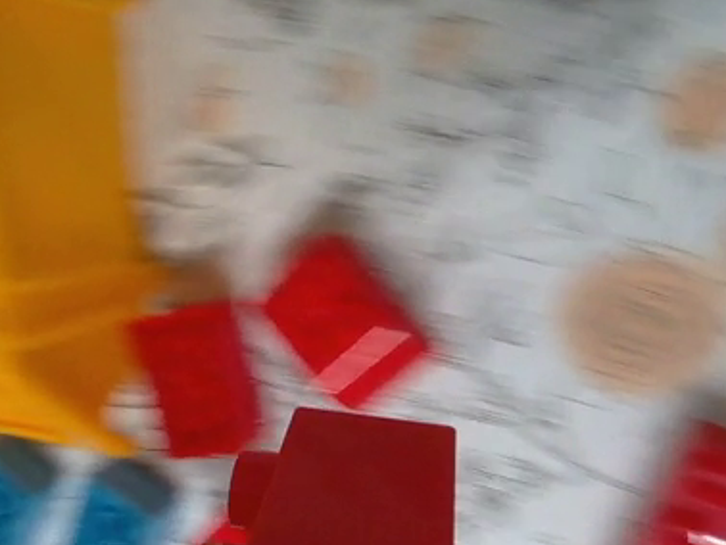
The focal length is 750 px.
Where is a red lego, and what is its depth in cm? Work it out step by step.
Pixel: (340, 319)
Edges: (294, 262), (388, 381)
Size in the image = √((388 - 294)² + (381 - 262)²) = 152 px
Real size ≈ 4.4 cm
Distance = focal length × real size / size in the image = 750 × 4.4 / 152 = 21.7 cm
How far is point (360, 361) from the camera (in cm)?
21.8
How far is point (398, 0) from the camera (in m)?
0.20
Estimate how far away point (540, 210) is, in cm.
19.9
